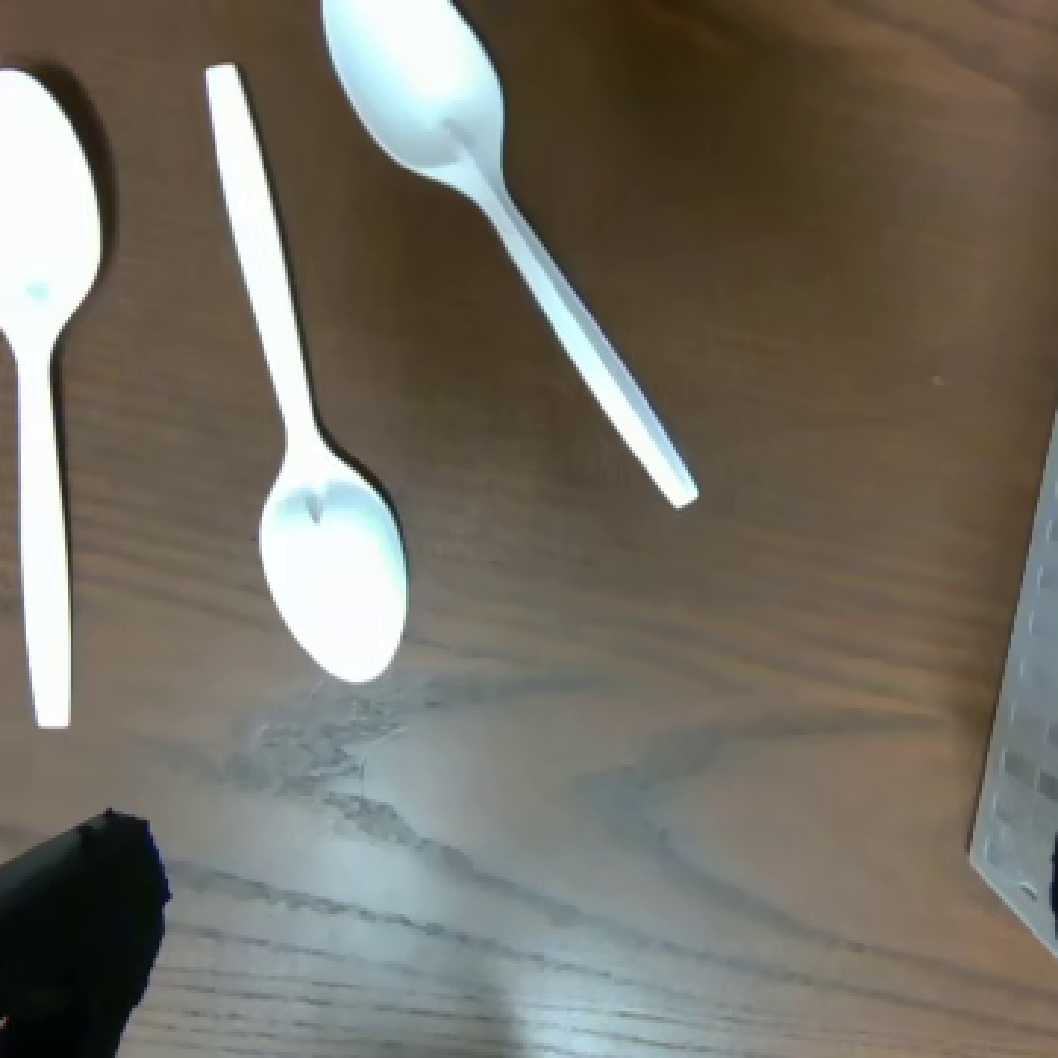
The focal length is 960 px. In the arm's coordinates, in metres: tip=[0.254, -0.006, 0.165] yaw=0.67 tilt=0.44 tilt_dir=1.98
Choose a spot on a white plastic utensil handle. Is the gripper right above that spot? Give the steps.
White plastic utensil handle: at (39, 454)
Spot straight below the gripper: (520, 628)
Gap right in the image ≈ -0.129 m
Gap up in the image ≈ 0.047 m
Image right, in the arm's axes = (cos(yaw), sin(yaw)) = (cos(0.67), sin(0.67)) = (0.784, 0.621)
Image up, in the arm's axes = (-sin(yaw), cos(yaw)) = (-0.621, 0.784)
Move = gap right · image right + gap up · image up = -0.129 · (0.784, 0.621) + 0.047 · (-0.621, 0.784) = (-0.130, -0.043) m
New position = tip + move = (0.254, -0.006) + (-0.130, -0.043) = (0.124, -0.049) m
Length of the move = √((-0.130)² + (-0.043)²) = 0.137 m
Lined up (within 0.02 m)? 0.137 ≥ 0.02, so no
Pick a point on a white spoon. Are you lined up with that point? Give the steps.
White spoon: at (409, 60)
Spot straight below the gripper: (520, 628)
Gap right in the image ≈ -0.032 m
Gap up in the image ≈ 0.153 m
Image right, in the arm's axes = (cos(yaw), sin(yaw)) = (cos(0.67), sin(0.67)) = (0.784, 0.621)
Image up, in the arm's axes = (-sin(yaw), cos(yaw)) = (-0.621, 0.784)
Move = gap right · image right + gap up · image up = -0.032 · (0.784, 0.621) + 0.153 · (-0.621, 0.784) = (-0.120, 0.100) m
New position = tip + move = (0.254, -0.006) + (-0.120, 0.100) = (0.134, 0.094) m
Length of the move = √((-0.120)² + 0.100²) = 0.156 m
Lined up (within 0.02 m)? 0.156 ≥ 0.02, so no
